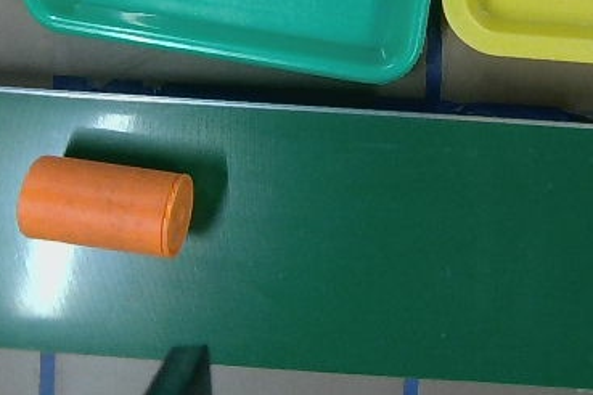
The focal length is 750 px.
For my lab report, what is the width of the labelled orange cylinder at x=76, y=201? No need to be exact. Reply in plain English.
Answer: I'd put it at 4 cm.
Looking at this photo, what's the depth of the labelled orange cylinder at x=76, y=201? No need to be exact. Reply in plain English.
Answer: 40 cm.
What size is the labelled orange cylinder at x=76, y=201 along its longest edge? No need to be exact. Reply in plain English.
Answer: Roughly 9 cm.
